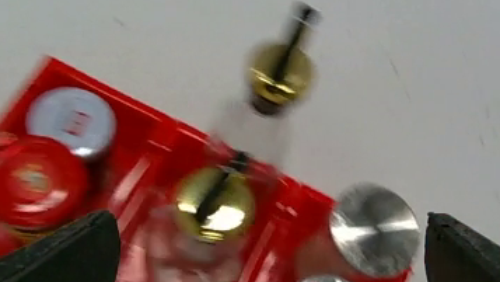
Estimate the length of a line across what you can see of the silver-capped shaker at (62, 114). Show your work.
Physical span ≈ 6.5 cm
Edges: (35, 101), (112, 138)
Apparent span = √((112 - 35)² + (138 - 101)²) = 85 px
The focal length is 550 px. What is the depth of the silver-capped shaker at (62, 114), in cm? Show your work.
Depth = focal length · physical span / apparent span = 550 · 6.5 / 85 = 42.1 cm
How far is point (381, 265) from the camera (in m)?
0.383
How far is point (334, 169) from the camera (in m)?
0.585
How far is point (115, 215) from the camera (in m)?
0.426
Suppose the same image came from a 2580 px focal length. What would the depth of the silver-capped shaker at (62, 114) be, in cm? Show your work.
Depth = focal length · physical span / apparent span = 2580 · 6.5 / 85 = 197.3 cm
